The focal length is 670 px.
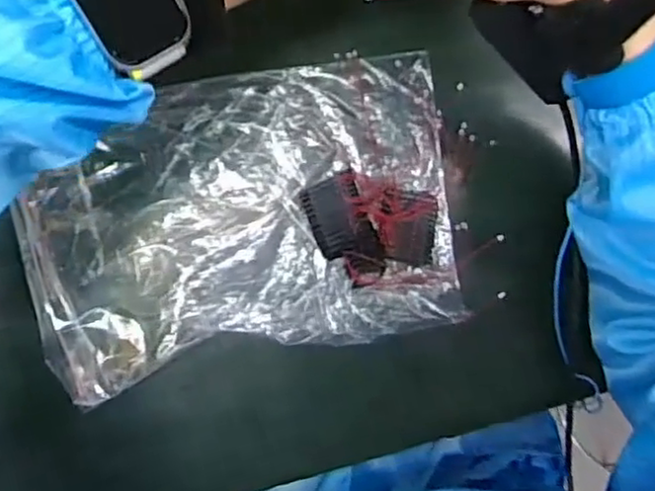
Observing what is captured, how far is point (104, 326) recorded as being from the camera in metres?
0.42

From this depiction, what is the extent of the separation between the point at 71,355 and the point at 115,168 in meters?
0.12

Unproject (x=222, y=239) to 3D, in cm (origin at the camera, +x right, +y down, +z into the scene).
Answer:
(-6.7, -0.4, 43.2)

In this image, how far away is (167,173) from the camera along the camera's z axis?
1.427 ft

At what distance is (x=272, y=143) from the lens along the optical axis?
17.48 inches

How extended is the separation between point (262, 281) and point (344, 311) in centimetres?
5.8

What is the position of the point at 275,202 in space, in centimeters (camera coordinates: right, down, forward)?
(-3.4, -2.9, 44.3)

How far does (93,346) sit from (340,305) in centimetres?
15.7

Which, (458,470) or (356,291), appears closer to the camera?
(356,291)

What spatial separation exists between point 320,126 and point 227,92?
0.06m

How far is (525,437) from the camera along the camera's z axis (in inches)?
20.37

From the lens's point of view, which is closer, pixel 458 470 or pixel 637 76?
pixel 637 76

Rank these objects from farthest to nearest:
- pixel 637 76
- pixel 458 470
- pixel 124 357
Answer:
pixel 458 470
pixel 124 357
pixel 637 76

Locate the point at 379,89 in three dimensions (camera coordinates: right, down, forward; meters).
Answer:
(0.035, -0.105, 0.452)

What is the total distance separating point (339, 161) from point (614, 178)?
18.1 cm

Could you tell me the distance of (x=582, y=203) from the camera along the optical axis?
1.256 feet

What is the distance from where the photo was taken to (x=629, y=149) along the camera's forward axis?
1.048 feet

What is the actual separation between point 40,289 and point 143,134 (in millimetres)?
116

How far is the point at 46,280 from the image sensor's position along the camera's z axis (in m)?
0.42

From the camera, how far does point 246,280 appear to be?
17.25 inches

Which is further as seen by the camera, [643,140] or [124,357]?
[124,357]

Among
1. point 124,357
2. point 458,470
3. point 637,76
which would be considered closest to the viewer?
point 637,76

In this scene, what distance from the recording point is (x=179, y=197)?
43.6 centimetres
